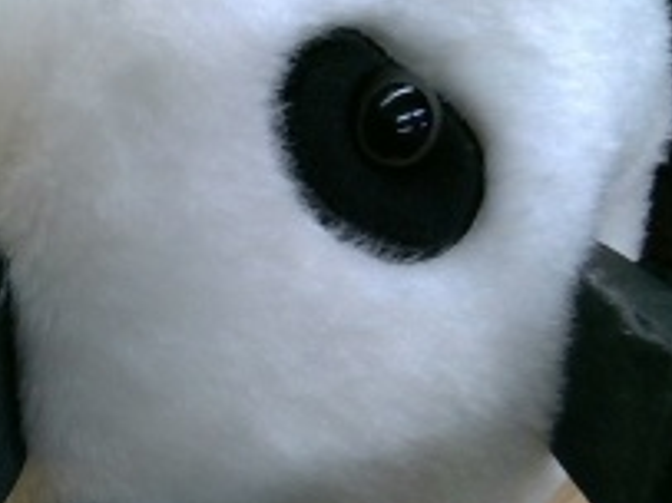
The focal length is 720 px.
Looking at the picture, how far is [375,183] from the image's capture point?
3.45 inches

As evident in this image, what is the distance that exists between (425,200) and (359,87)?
0.02m

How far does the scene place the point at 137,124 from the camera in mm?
79

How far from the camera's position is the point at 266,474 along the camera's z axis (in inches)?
3.29

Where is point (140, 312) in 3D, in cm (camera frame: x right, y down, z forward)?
(-2.3, 0.7, 8.1)

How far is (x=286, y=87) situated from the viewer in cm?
8.2

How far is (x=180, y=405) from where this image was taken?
0.269 ft

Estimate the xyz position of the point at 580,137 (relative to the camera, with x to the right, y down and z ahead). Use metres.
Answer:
(0.028, -0.014, 0.093)

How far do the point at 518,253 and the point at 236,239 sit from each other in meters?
0.04

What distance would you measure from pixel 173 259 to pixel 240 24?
27 millimetres

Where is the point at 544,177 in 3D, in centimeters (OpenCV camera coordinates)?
(2.4, -0.9, 9.2)

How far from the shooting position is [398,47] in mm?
86

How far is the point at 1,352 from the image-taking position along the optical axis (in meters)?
0.07

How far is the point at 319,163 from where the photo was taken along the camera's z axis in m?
0.09

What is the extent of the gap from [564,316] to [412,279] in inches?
0.67

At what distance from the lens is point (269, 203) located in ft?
0.27

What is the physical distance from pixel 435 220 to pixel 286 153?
0.02m
